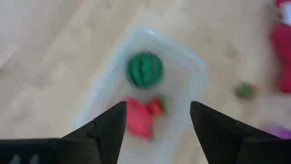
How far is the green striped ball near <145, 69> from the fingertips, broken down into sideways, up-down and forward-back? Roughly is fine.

Left by 13 mm, up by 1 mm and forward by 110 mm

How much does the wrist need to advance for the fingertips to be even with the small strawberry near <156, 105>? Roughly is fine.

117 mm

